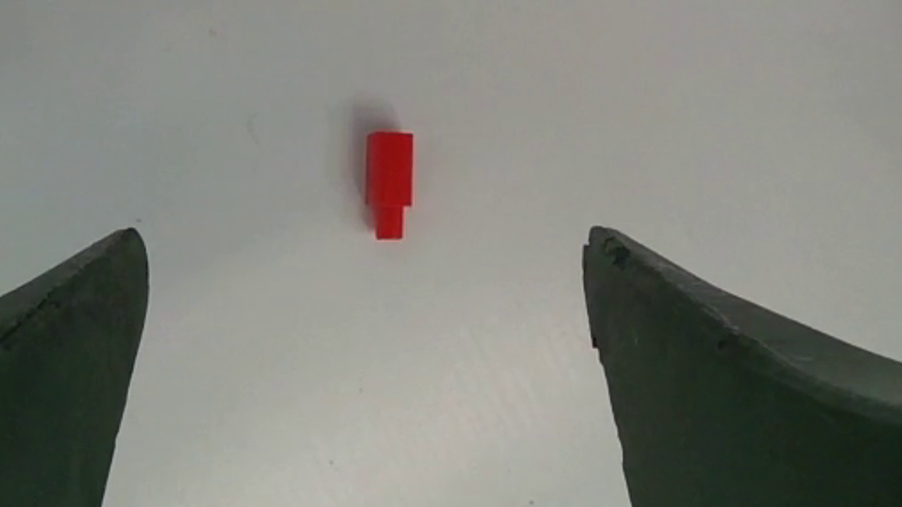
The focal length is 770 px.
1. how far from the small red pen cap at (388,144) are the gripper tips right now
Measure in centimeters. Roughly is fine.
9 centimeters
